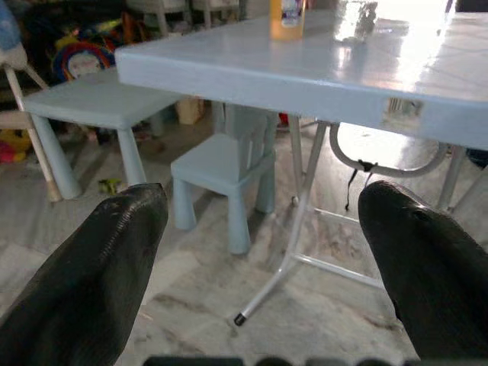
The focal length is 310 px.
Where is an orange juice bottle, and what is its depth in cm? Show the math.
Pixel: (287, 13)
Opposite edges: (270, 20), (303, 20)
Span in pixels = 303 - 270 = 33 px
Actual span ≈ 5.3 cm
Depth = focal length * actual span / span in pixels = 310 * 5.3 / 33 = 49.8 cm
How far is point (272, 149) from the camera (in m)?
1.099
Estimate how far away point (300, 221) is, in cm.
89.1
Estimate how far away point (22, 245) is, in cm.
112.5
